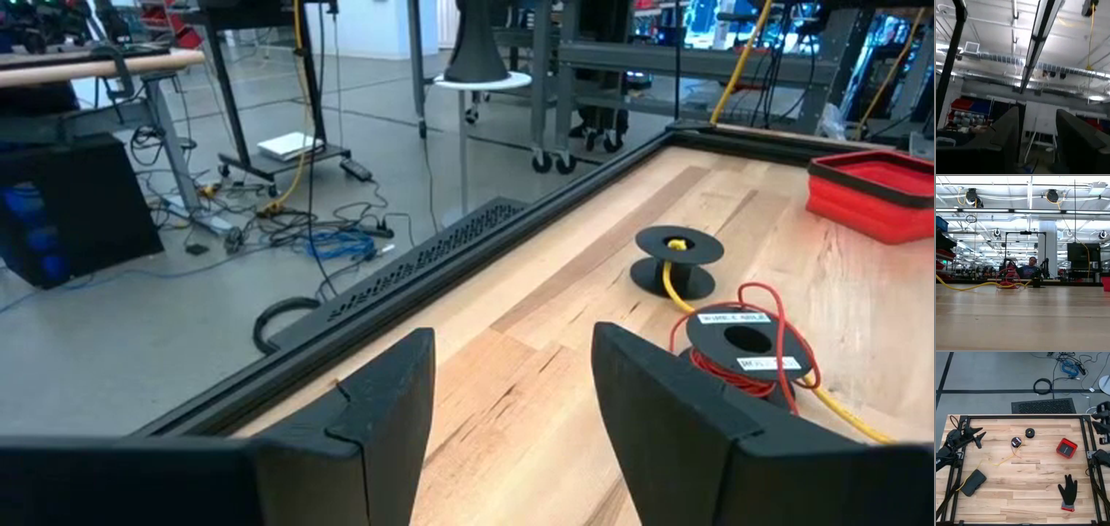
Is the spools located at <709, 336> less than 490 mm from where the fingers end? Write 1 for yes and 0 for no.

1

